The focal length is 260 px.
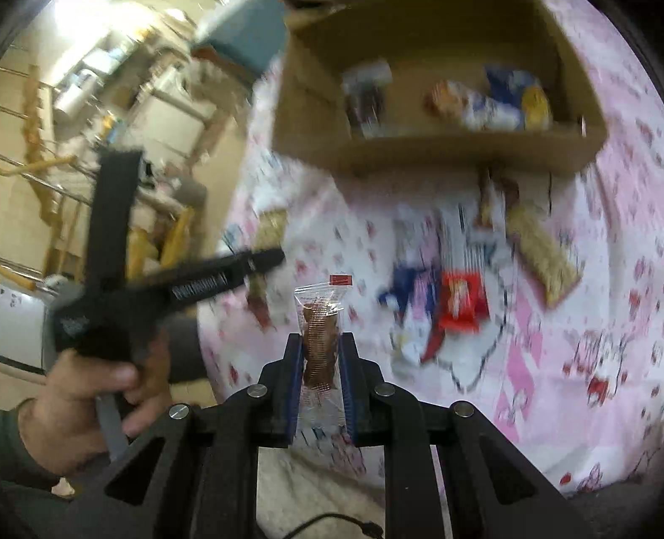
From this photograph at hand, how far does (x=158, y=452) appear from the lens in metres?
0.045

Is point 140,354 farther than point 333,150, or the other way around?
point 333,150

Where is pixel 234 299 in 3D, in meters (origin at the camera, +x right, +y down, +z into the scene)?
(-0.126, 0.039, 0.319)

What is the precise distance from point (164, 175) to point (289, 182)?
216.1 cm

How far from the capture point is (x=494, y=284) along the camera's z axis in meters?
0.171

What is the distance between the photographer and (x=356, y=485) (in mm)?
174

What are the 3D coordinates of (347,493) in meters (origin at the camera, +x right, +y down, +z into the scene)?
(0.018, 0.210, 0.176)

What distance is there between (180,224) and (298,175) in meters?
1.366

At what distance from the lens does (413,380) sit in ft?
0.585

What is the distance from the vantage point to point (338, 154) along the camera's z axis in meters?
0.218

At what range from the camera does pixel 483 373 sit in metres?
0.154

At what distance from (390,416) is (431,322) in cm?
13.0

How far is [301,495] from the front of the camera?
0.661 ft

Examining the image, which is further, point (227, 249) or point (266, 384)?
point (227, 249)

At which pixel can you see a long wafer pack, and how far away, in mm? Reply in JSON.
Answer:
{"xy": [542, 257], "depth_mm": 142}

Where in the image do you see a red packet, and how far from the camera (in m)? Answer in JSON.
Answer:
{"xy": [460, 303], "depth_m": 0.158}

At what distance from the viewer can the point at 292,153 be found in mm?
224

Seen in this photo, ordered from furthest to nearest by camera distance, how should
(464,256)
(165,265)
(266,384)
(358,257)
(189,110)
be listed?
1. (189,110)
2. (165,265)
3. (358,257)
4. (464,256)
5. (266,384)

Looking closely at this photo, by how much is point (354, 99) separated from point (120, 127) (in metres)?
2.534
